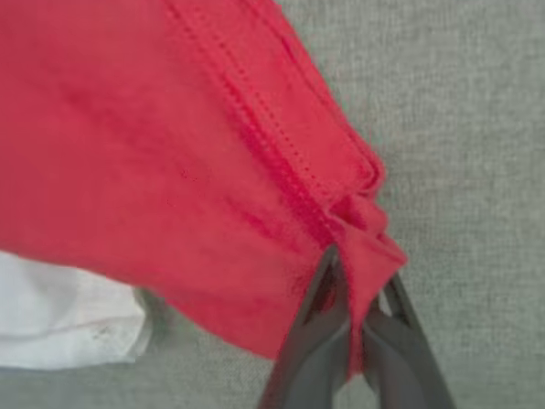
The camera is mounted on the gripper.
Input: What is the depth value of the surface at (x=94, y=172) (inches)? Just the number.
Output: 5.9
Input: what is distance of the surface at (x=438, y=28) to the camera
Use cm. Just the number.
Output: 11.3
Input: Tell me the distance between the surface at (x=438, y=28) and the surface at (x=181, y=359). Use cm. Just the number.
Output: 12.8
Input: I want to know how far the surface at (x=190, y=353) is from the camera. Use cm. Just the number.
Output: 15.2
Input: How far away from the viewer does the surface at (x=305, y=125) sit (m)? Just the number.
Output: 0.121
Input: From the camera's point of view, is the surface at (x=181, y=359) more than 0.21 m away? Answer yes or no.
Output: no
